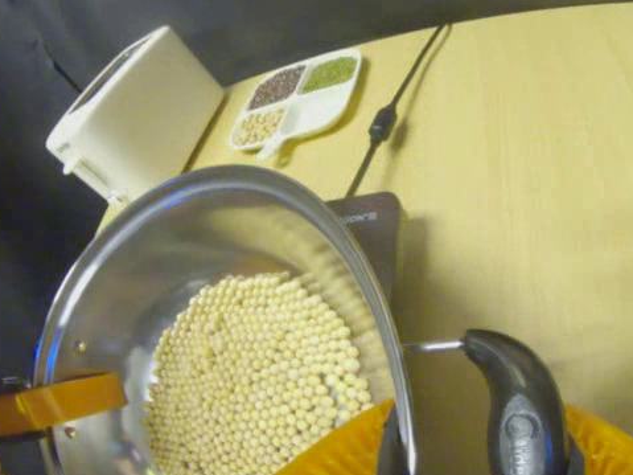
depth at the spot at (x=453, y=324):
10.6 inches
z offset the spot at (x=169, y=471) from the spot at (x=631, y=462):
6.2 inches
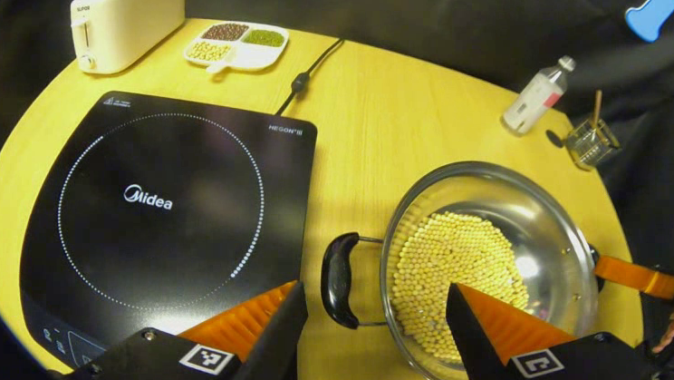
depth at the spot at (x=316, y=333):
8.7 inches
